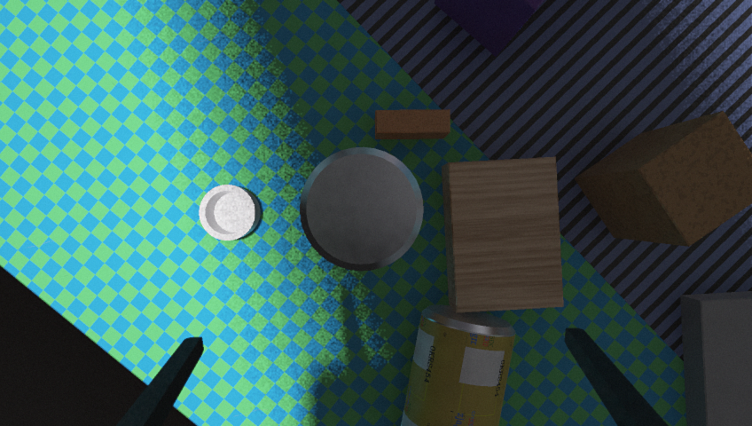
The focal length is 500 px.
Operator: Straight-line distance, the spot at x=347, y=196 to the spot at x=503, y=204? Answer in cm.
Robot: approx. 13.7 centimeters
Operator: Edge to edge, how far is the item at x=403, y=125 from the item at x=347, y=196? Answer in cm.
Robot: approx. 2.1 centimeters
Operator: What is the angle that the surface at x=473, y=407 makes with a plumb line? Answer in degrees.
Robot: approx. 80 degrees
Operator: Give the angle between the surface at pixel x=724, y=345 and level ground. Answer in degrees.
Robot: approx. 0 degrees
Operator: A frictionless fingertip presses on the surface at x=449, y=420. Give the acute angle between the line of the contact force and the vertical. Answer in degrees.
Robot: approx. 14 degrees
